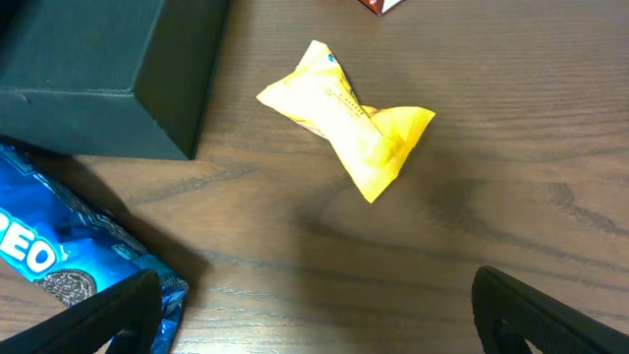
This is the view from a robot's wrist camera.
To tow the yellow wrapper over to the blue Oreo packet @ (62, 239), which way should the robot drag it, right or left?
Left

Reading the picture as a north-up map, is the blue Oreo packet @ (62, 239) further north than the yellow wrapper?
No

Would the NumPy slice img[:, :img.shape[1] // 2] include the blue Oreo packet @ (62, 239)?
Yes

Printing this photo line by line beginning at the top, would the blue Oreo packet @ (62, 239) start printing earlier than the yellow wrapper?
No

